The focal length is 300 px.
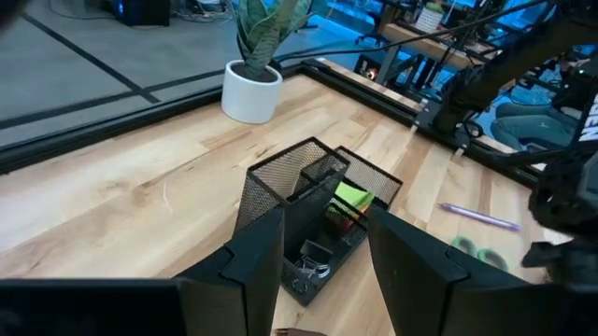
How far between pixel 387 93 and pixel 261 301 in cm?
84.9

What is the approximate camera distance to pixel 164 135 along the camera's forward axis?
1.421 feet

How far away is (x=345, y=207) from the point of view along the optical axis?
37.2 centimetres

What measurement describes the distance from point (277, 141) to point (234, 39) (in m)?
3.562

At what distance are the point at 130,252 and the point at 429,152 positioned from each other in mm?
559

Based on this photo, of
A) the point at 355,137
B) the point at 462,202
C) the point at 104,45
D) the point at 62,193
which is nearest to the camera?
the point at 62,193

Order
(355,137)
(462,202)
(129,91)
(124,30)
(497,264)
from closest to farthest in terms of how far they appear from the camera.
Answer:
(497,264) → (462,202) → (355,137) → (129,91) → (124,30)

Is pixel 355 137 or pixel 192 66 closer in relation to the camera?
pixel 355 137

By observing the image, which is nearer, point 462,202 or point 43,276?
point 43,276

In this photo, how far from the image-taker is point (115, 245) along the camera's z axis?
11.24 inches

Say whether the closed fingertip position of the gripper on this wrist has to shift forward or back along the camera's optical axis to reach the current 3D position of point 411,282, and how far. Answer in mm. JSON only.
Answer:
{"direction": "back", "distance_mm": 36}

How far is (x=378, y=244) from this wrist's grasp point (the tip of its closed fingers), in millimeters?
22

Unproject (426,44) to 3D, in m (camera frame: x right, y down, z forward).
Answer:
(0.781, -0.788, 1.869)

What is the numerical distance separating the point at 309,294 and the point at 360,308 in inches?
2.18

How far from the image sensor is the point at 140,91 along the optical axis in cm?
214.8

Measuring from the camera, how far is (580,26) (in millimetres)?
367

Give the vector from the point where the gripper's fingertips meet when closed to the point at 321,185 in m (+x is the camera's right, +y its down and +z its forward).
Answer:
(0.010, -0.005, 0.187)

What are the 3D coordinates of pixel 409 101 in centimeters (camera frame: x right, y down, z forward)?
(30.9, -19.8, 85.7)

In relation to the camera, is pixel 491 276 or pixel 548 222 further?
pixel 548 222

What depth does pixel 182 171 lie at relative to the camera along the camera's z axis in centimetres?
38.7

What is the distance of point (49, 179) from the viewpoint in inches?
12.66

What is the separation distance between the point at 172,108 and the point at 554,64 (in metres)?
2.548

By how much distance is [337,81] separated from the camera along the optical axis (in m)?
0.761

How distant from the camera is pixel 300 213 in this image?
0.947 ft

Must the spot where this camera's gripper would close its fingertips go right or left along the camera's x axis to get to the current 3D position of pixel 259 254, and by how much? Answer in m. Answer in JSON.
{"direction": "left", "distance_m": 0.020}

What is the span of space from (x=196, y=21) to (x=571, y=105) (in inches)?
151.13

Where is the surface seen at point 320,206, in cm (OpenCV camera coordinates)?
(2.2, 4.0, 33.8)
